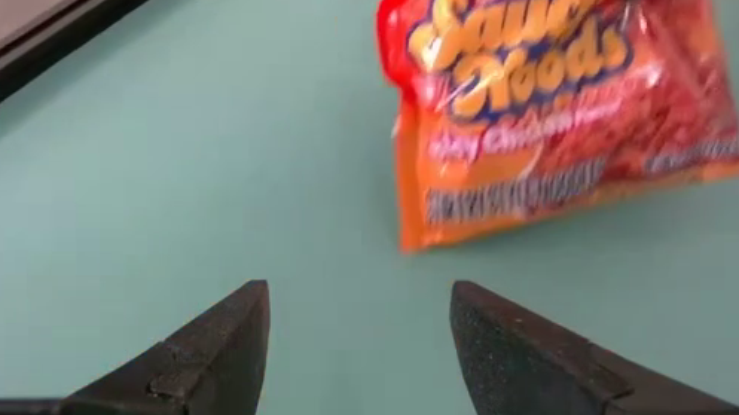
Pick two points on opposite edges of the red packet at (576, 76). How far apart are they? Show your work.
Actual size ≈ 12.0 cm
Edge pixels: (398, 97), (723, 60)
Apparent size = √((723 - 398)² + (97 - 60)²) = 327 px
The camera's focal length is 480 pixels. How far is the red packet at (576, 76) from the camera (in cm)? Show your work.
Depth = focal length · actual size / apparent size = 480 · 12.0 / 327 = 17.6 cm
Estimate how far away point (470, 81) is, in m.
0.18
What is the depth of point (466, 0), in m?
0.17
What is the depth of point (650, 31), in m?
0.17
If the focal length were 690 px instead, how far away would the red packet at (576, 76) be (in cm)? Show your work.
Depth = focal length · actual size / apparent size = 690 · 12.0 / 327 = 25.3 cm
